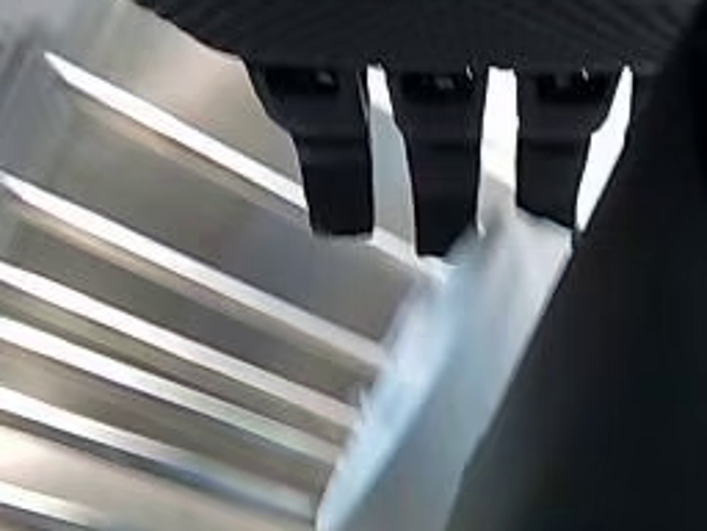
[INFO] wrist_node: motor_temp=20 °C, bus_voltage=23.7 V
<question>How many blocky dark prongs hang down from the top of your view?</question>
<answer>There are three prongs hanging down.</answer>
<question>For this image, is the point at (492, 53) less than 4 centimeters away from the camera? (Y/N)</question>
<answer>N</answer>
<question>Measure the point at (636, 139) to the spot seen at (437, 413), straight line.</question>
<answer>The distance is about 9.1 centimeters.</answer>
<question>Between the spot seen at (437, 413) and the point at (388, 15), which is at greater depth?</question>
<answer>The spot seen at (437, 413) is deeper.</answer>
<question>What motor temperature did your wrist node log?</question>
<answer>The logged motor temperature is 20 °C.</answer>
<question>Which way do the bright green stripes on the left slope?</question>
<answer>The stripes are white, not green.</answer>
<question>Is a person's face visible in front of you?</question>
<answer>No, there is no face in view.</answer>
